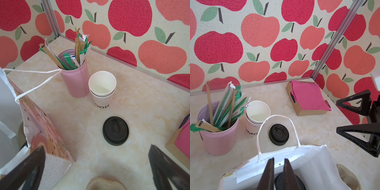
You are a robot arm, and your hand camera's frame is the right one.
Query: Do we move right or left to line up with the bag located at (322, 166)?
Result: Right.
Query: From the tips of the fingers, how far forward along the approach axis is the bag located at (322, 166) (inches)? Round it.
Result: About 4 in.
